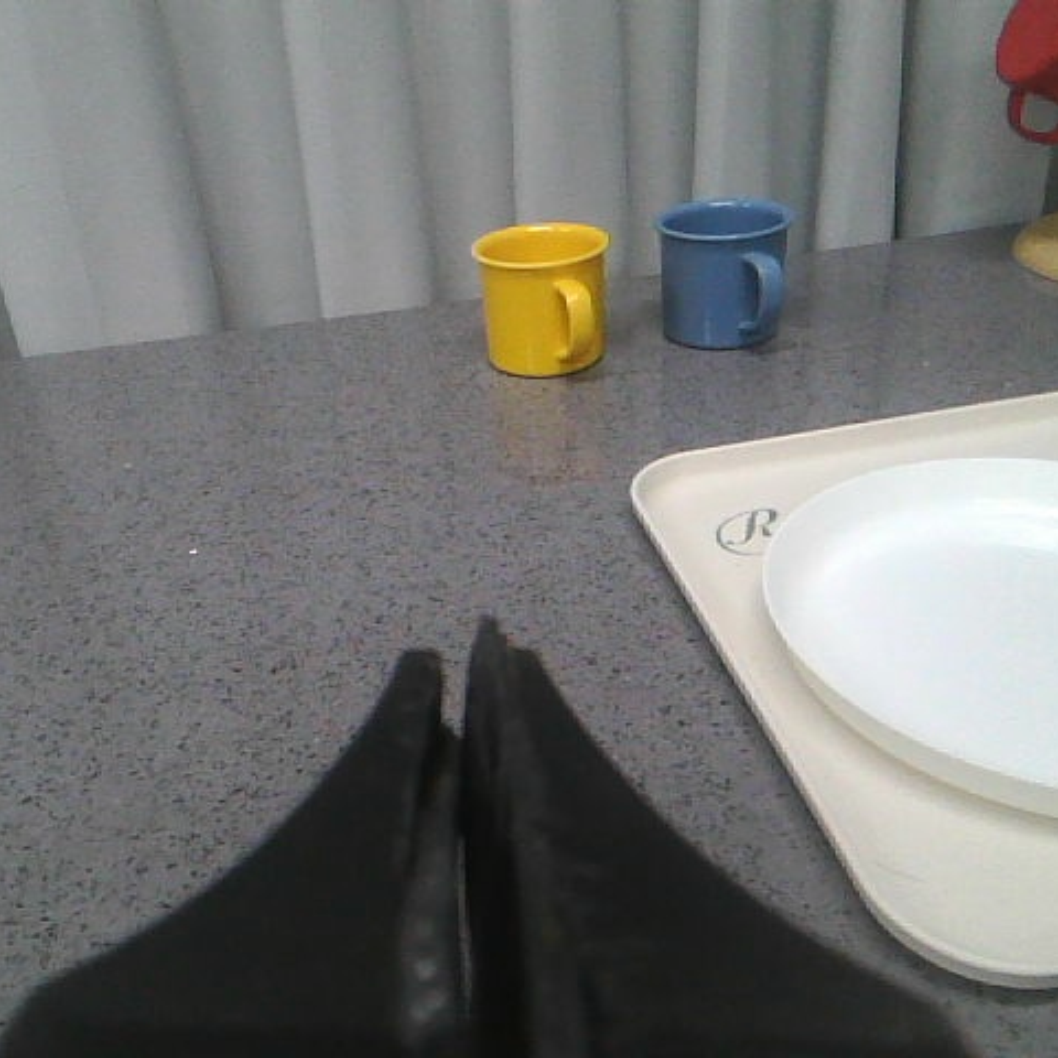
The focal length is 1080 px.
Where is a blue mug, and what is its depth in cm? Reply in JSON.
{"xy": [724, 243], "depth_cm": 58.5}
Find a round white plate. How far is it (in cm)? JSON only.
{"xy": [979, 607], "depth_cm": 38.3}
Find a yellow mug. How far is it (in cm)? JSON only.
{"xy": [543, 270], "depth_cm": 57.2}
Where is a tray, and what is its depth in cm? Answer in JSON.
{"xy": [1003, 893], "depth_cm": 28.1}
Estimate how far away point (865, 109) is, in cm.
71.4
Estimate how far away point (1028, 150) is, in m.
0.75
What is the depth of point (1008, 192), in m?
0.76
